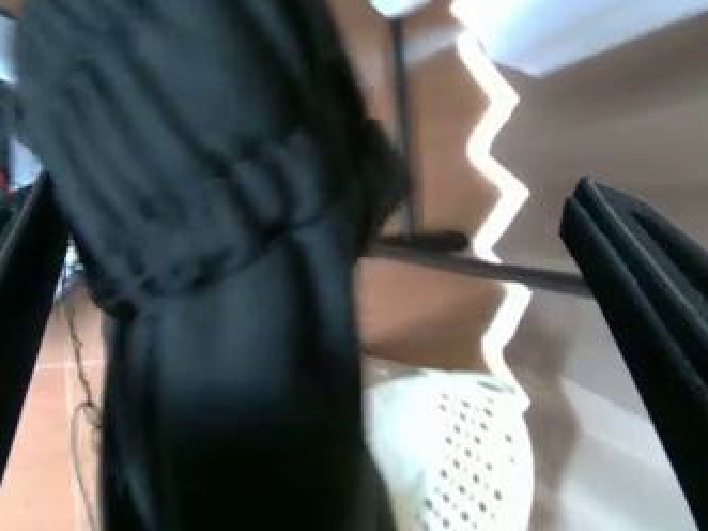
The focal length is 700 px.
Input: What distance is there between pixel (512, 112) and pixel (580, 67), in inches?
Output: The distance is about 9.2 in.
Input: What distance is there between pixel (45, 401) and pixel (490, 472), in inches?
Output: The distance is about 29.7 in.
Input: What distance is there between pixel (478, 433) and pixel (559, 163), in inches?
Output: The distance is about 18.5 in.
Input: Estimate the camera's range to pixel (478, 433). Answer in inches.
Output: About 47.2 in.
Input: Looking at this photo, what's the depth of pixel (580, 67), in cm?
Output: That's 106.5 cm.
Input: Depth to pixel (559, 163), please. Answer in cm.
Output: It's roughly 119.9 cm from the lens.
